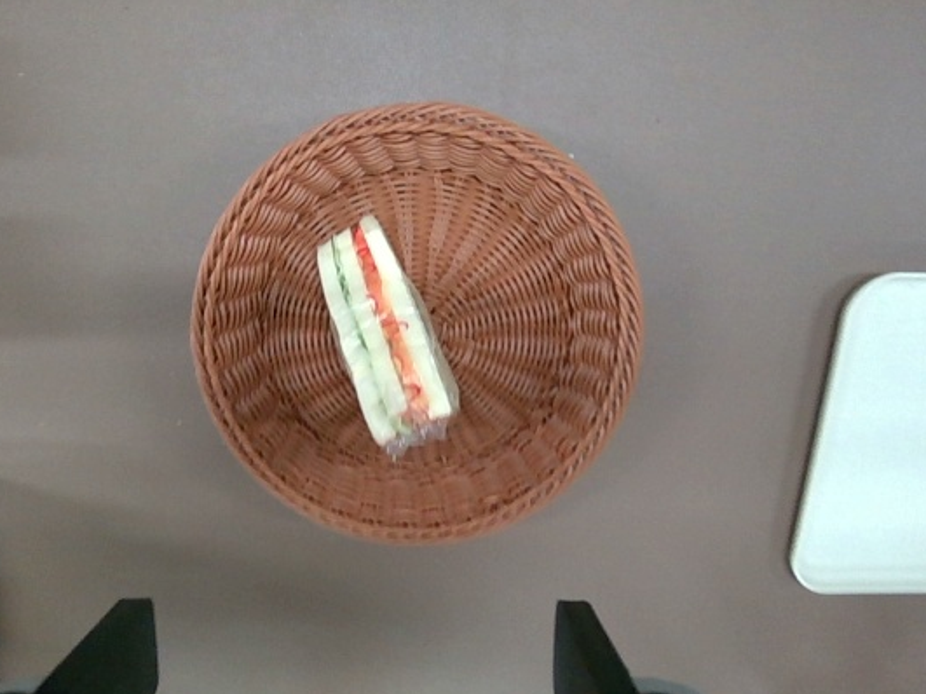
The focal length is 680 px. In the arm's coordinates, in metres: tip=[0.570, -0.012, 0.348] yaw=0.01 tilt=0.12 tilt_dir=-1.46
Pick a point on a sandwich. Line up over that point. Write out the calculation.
Sandwich: pixel (381, 337)
Where the gripper would land: (382, 372)
Offset right in the image ≈ 0.000 m
Offset up in the image ≈ 0.016 m
Image right, in the arm's axes = (cos(yaw), sin(yaw)) = (cos(0.01), sin(0.01)) = (1.000, 0.010)
Image up, in the arm's axes = (-sin(yaw), cos(yaw)) = (-0.010, 1.000)
Move = offset right × image right + offset up × image up = 0.000 × (1.000, 0.010) + 0.016 × (-0.010, 1.000) = (0.000, 0.016) m
Goal = tip + move = (0.570, -0.012) + (0.000, 0.016) = (0.570, 0.004) m
Distance to move = √(0.000² + 0.016²) = 0.016 m
Lined up already (within 0.02 m)? 0.016 < 0.02, so yes
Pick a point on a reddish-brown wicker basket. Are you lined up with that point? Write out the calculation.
Reddish-brown wicker basket: pixel (546, 314)
Where the gripper would land: (382, 372)
Offset right in the image ≈ 0.115 m
Offset up in the image ≈ 0.014 m
Image right, in the arm's axes = (cos(yaw), sin(yaw)) = (cos(0.01), sin(0.01)) = (1.000, 0.010)
Image up, in the arm's axes = (-sin(yaw), cos(yaw)) = (-0.010, 1.000)
Move = offset right × image right + offset up × image up = 0.115 × (1.000, 0.010) + 0.014 × (-0.010, 1.000) = (0.115, 0.015) m
Goal = tip + move = (0.570, -0.012) + (0.115, 0.015) = (0.685, 0.003) m
Distance to move = √(0.115² + 0.015²) = 0.116 m
Lined up (within 0.02 m)? 0.116 ≥ 0.02, so no
